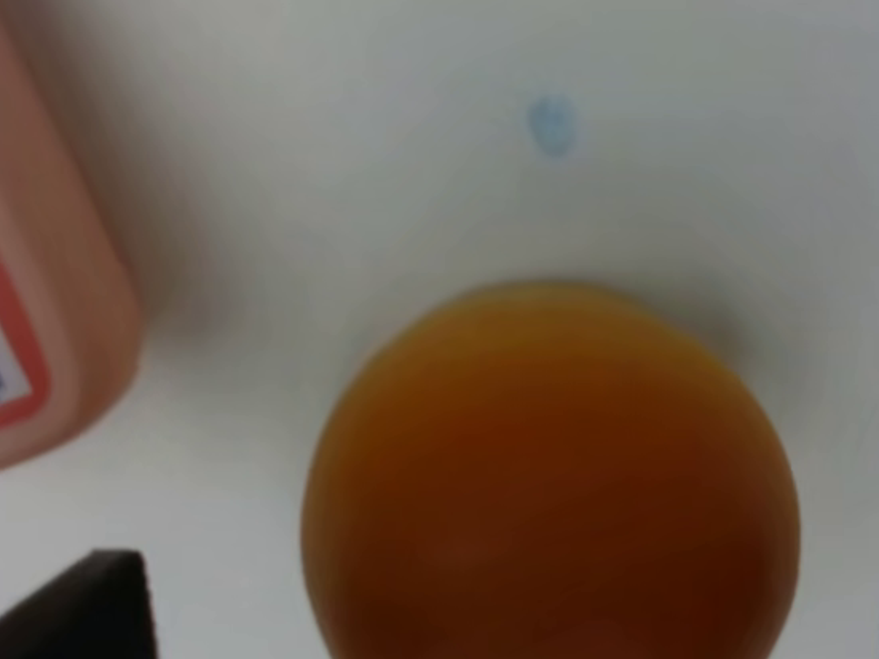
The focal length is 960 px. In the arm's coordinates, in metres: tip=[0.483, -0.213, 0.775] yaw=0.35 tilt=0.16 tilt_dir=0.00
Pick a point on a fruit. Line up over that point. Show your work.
Fruit: pixel (554, 500)
Spot straight below the gripper: (525, 593)
Offset right in the image ~ 0.004 m
Offset up in the image ~ 0.010 m
Image right, in the arm's axes = (cos(yaw), sin(yaw)) = (cos(0.35), sin(0.35)) = (0.939, 0.343)
Image up, in the arm's axes = (-sin(yaw), cos(yaw)) = (-0.343, 0.939)
Move = offset right * image right + offset up * image up = 0.004 * (0.939, 0.343) + 0.010 * (-0.343, 0.939) = (0.000, 0.011) m
New position = tip + move = (0.483, -0.213) + (0.000, 0.011) = (0.483, -0.202) m
Distance to move = sqrt(0.000**2 + 0.011**2) = 0.011 m
Lined up already (within 0.02 m)? 0.011 < 0.02, so yes
